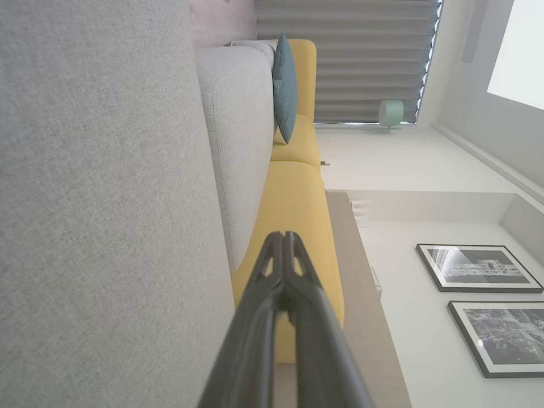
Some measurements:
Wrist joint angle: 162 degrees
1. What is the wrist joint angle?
The wrist joint angle is 162 degrees.
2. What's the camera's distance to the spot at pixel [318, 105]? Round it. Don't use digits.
three hundred sixty-nine centimetres
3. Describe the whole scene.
The view is turned sideways and shows a room with a yellow and light grey sofa that has a blue-teal pillow on it. Two framed black-and-white pictures hang on a pale wall, and grey pleated curtains or blinds are in the background. A dark gripper reaches in from the bottom edge of the photo.
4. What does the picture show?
It shows a sideways view of a yellow and grey sofa in a pale room, with a dark gripper in the foreground.
